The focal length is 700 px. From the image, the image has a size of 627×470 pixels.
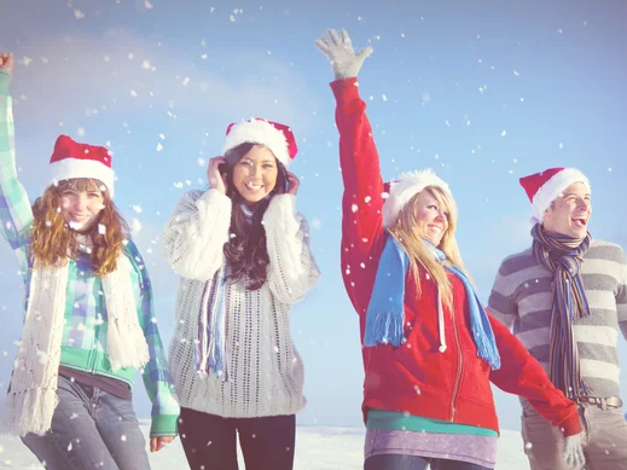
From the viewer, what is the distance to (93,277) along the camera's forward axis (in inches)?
96.6

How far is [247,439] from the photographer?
2361mm

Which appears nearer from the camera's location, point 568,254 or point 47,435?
point 47,435

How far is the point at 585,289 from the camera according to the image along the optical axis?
2935 mm

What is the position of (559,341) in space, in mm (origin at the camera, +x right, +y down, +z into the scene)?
(984, 424, 2787)

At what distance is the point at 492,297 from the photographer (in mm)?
3034

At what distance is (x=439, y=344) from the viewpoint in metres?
2.20

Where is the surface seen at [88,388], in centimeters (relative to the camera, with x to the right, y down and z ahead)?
(-73, 50, 228)

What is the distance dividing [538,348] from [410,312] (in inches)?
34.9

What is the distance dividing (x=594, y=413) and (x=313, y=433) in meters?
4.60

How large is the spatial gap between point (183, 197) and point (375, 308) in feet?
2.81

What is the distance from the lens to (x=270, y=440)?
234 centimetres

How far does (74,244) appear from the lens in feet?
8.07

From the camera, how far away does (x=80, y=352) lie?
2309 mm

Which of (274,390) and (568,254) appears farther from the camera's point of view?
(568,254)

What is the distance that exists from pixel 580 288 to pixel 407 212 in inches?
35.1

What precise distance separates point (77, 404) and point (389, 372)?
98 cm

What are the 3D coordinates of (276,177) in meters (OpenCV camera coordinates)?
(-0.14, -0.22, 2.66)

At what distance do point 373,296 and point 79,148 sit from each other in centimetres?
131

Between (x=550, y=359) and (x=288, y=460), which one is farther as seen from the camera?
(x=550, y=359)

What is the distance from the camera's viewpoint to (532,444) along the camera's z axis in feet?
8.77
